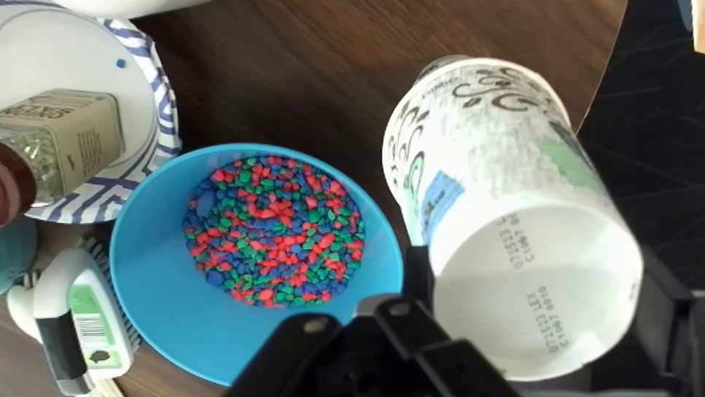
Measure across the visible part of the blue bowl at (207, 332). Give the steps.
True span ≈ 16.2 cm
Opposite edges: (125, 311), (360, 188)
Apparent span = sqrt((360 - 125)^2 + (311 - 188)^2) = 265 px
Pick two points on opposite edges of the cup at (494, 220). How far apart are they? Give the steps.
True span ≈ 5.6 cm
Opposite edges: (429, 256), (593, 168)
Apparent span = sqrt((593 - 429)^2 + (256 - 168)^2) = 186 px
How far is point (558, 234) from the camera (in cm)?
14.6
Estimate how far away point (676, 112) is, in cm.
146.3
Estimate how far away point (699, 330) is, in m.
0.114
